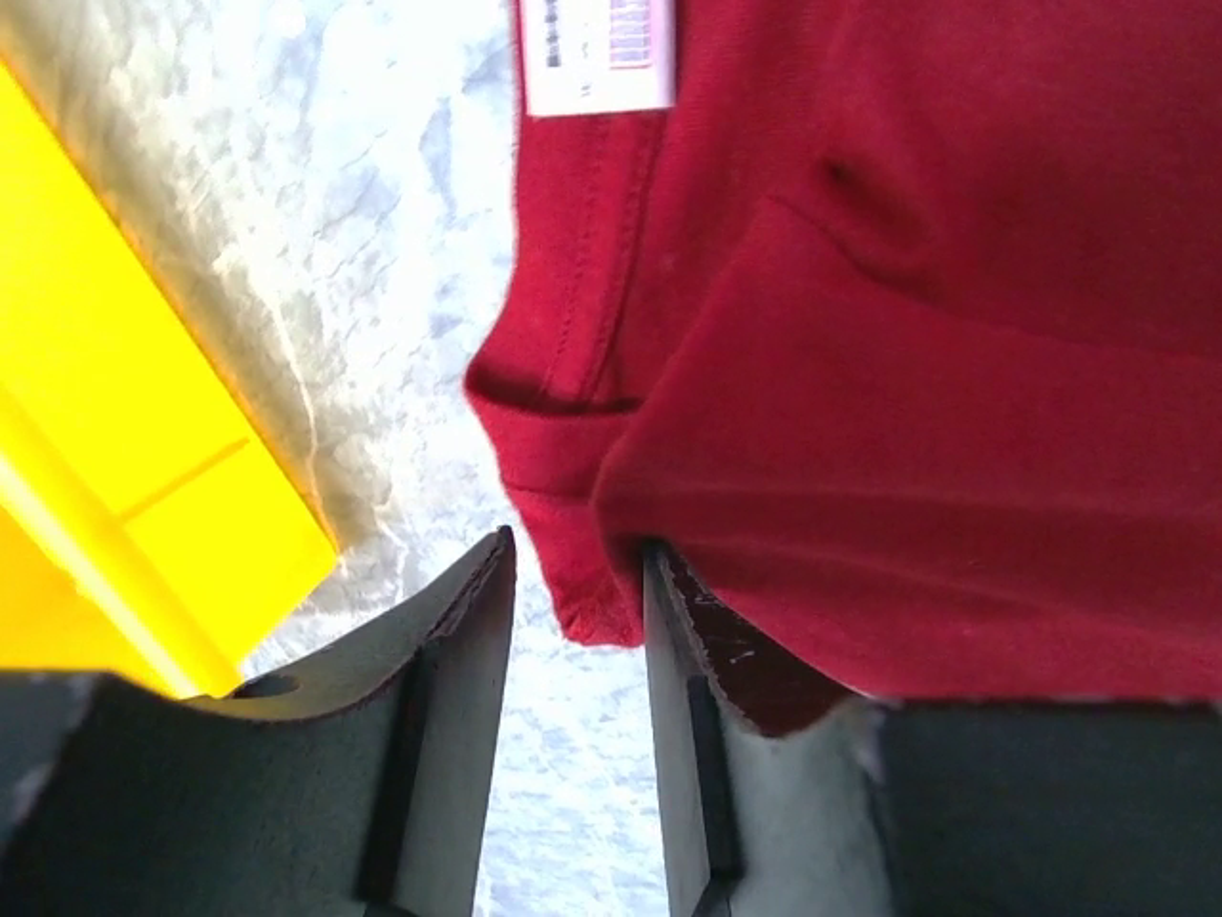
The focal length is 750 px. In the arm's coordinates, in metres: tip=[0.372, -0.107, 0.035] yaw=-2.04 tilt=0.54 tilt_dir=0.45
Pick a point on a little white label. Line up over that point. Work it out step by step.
Little white label: pixel (600, 56)
Where the gripper would land: (593, 534)
Offset right in the picture: about 0.002 m
Offset up in the picture: about 0.087 m
Picture right, in the arm's axes = (cos(yaw), sin(yaw)) = (cos(-2.04), sin(-2.04)) = (-0.452, -0.892)
Picture up, in the arm's axes = (-sin(yaw), cos(yaw)) = (0.892, -0.452)
Move = offset right * picture right + offset up * picture up = 0.002 * (-0.452, -0.892) + 0.087 * (0.892, -0.452) = (0.077, -0.041) m
Target = tip + move = (0.372, -0.107) + (0.077, -0.041) = (0.449, -0.148) m
Length of the move = sqrt(0.077^2 + (-0.041)^2) = 0.087 m
Lined up before the move (within 0.02 m)? 0.087 >= 0.02, so no
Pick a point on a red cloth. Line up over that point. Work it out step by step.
Red cloth: pixel (860, 329)
Where the gripper would land: (593, 534)
Offset right in the picture: about 0.044 m
Offset up in the picture: about 0.051 m
Picture right, in the arm's axes = (cos(yaw), sin(yaw)) = (cos(-2.04), sin(-2.04)) = (-0.452, -0.892)
Picture up, in the arm's axes = (-sin(yaw), cos(yaw)) = (0.892, -0.452)
Move = offset right * picture right + offset up * picture up = 0.044 * (-0.452, -0.892) + 0.051 * (0.892, -0.452) = (0.026, -0.062) m
Target = tip + move = (0.372, -0.107) + (0.026, -0.062) = (0.398, -0.169) m
Length of the move = sqrt(0.026^2 + (-0.062)^2) = 0.067 m
Lined up before the move (within 0.02 m)? 0.067 >= 0.02, so no
